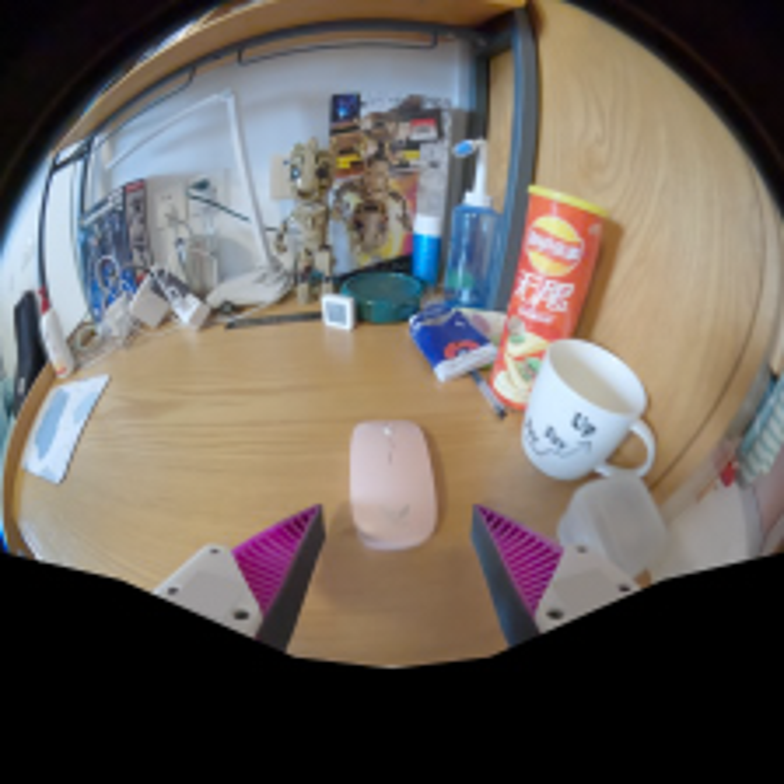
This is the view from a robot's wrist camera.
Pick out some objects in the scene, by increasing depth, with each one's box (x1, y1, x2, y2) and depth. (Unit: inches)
1. translucent plastic container: [556, 472, 668, 578]; 6.3 in
2. white mug: [522, 340, 654, 480]; 7.0 in
3. red chip canister: [490, 186, 606, 410]; 7.2 in
4. pink computer mouse: [350, 420, 438, 550]; 7.9 in
5. gold robot figurine: [276, 136, 332, 304]; 12.1 in
6. blue tissue pack: [410, 304, 497, 382]; 13.2 in
7. blue cylindrical bottle: [444, 140, 500, 308]; 14.9 in
8. white charger adapter: [130, 273, 172, 329]; 15.4 in
9. small white square device: [322, 294, 357, 329]; 15.4 in
10. blue cylindrical bottle: [413, 214, 441, 287]; 16.7 in
11. green round bowl: [340, 273, 424, 322]; 16.7 in
12. translucent plastic container: [186, 248, 217, 298]; 17.7 in
13. gold robot figurine: [332, 112, 413, 252]; 17.8 in
14. white desk lamp: [105, 91, 294, 308]; 18.8 in

